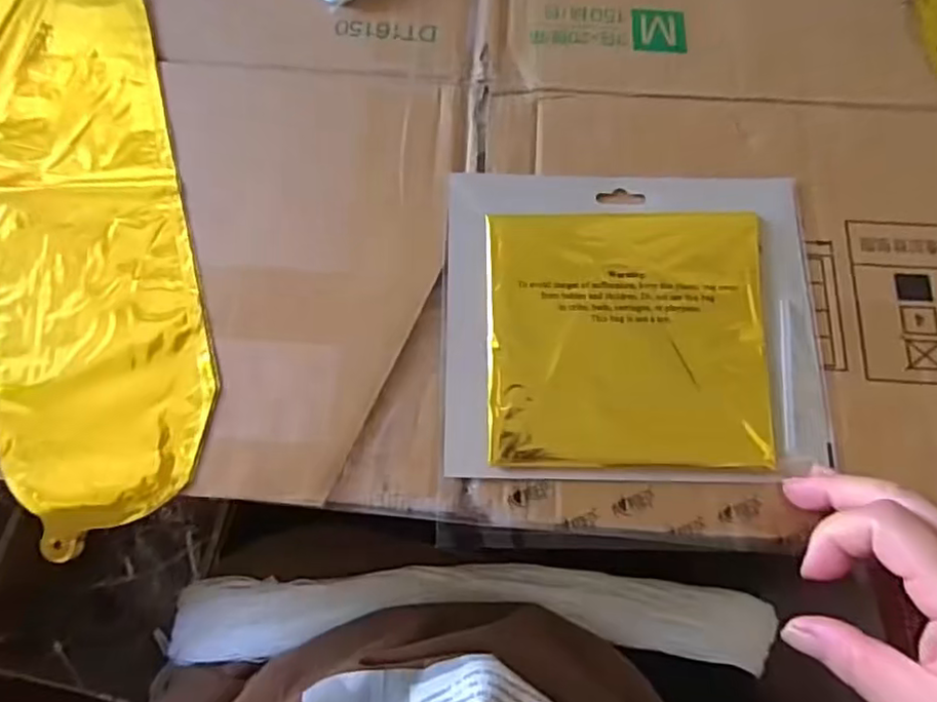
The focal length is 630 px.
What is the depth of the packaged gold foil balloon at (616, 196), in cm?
33.6
